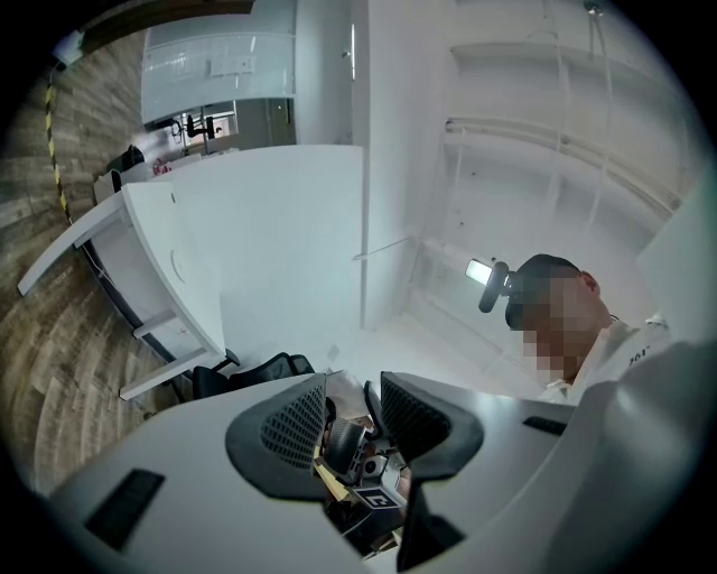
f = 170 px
**how much deeper in the frame is the surface at (380, 312) than the surface at (357, 154)
[m] Digits only.**
1.39

**Am I right that the surface at (453, 275) is closer to the camera than the surface at (285, 183), or not?**
no

**From this vantage point, how far off is the surface at (474, 313)? [m] Digits only.**
2.23

**i need the depth for the surface at (250, 289)
[m] Digits only.**
1.25

**Camera-to-surface at (379, 206) range? [m] Digits only.**
1.60

